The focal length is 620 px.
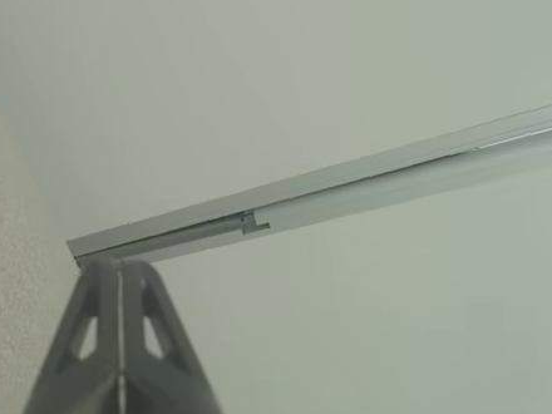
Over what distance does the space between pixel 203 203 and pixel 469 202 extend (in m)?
0.310

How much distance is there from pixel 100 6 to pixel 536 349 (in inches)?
28.37

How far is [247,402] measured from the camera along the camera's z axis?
90.9 centimetres

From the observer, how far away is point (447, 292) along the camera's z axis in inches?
33.45

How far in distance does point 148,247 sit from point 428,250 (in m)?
0.344

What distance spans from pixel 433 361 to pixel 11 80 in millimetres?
669

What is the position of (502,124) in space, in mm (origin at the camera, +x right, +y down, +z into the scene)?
(241, -89, 745)

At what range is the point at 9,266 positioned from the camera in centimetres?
31.4

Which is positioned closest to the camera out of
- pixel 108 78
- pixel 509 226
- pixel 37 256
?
pixel 37 256

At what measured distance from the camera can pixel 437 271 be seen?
2.729ft

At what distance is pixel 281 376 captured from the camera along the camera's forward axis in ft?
2.925

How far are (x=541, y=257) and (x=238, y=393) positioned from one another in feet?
1.410

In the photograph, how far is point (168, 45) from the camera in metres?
0.639

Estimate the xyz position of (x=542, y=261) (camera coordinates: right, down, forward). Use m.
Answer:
(0.320, 0.069, 0.841)

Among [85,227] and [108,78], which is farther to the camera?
[85,227]

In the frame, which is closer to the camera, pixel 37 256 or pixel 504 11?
pixel 37 256

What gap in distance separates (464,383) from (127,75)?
0.639 m

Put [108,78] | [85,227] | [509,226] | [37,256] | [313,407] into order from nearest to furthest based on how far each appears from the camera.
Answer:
[37,256] < [108,78] < [85,227] < [509,226] < [313,407]

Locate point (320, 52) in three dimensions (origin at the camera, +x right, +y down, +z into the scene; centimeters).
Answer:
(4.3, -16.1, 67.3)

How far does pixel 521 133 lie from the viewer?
2.465 ft

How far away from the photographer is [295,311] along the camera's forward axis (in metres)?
0.838

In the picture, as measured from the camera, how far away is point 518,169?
0.774 meters

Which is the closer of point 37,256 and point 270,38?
point 37,256
